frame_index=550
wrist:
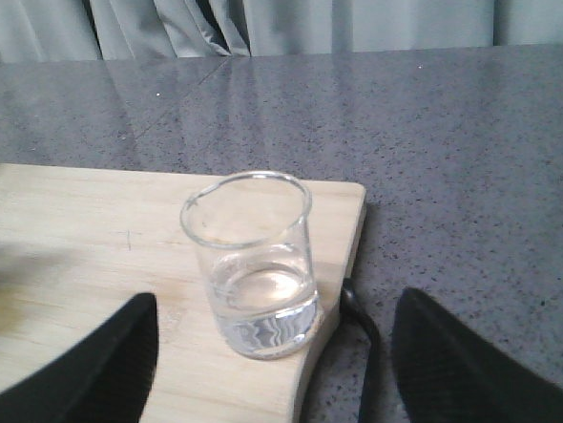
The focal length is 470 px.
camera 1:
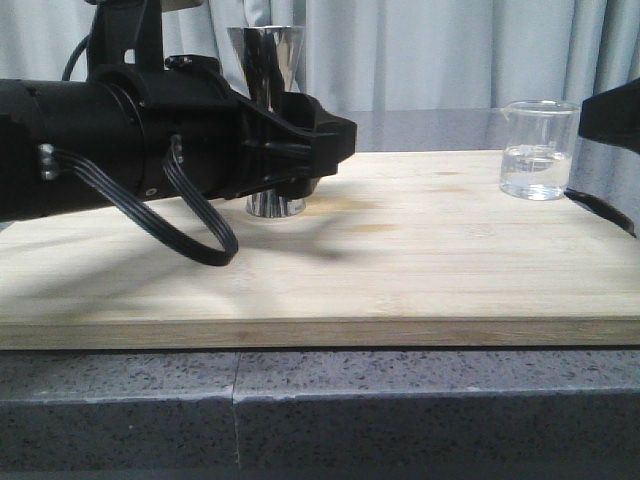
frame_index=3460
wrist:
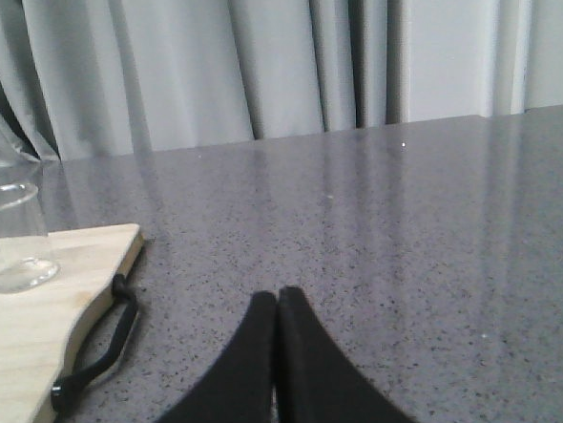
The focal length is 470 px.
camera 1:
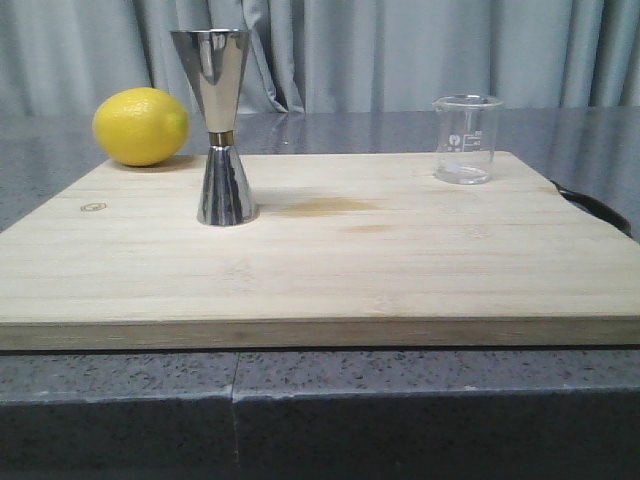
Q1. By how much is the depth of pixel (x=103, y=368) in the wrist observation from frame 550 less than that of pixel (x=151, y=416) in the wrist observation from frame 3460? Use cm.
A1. 14.2 centimeters

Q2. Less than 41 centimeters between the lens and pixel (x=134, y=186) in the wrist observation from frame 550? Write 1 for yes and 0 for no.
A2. 1

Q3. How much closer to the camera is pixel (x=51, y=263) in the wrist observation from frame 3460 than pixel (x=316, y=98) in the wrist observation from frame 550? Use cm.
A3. 12.9 centimeters

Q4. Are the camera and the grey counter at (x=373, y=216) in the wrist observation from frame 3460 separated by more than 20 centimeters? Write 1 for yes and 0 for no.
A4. 1

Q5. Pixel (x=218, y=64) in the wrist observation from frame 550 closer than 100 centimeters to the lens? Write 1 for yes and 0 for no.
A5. 1

